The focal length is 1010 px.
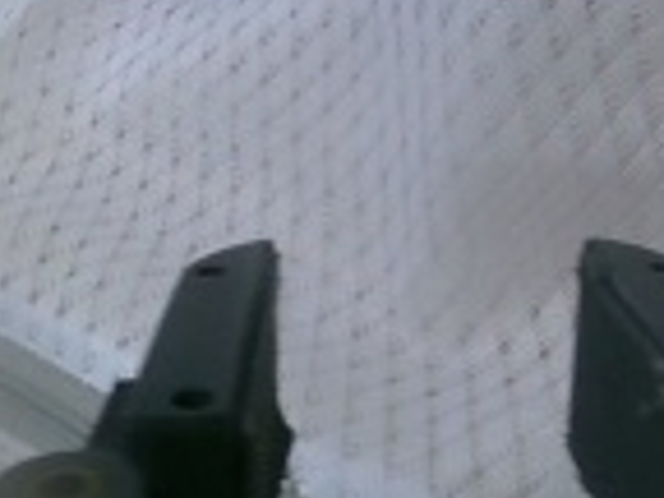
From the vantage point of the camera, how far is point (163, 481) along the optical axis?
7.7 centimetres

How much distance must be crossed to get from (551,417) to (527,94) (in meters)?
0.05

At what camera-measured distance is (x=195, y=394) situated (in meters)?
0.08

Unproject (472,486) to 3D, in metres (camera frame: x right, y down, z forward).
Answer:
(0.022, 0.037, 0.154)

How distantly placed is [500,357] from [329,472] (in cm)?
3.4

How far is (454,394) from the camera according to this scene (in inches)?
6.47

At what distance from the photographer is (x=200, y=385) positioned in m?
0.08

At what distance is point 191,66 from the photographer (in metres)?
0.22

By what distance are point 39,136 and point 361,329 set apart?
107 millimetres

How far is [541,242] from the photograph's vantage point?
16.6 cm

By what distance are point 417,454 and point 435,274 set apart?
0.03 metres

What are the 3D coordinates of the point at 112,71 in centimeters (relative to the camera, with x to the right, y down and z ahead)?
(-5.1, -4.2, 23.6)

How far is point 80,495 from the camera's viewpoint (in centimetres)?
7.1

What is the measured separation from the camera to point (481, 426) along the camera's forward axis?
0.16 meters

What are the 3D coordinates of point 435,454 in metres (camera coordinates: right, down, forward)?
(0.017, 0.033, 0.159)

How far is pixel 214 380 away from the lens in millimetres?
81
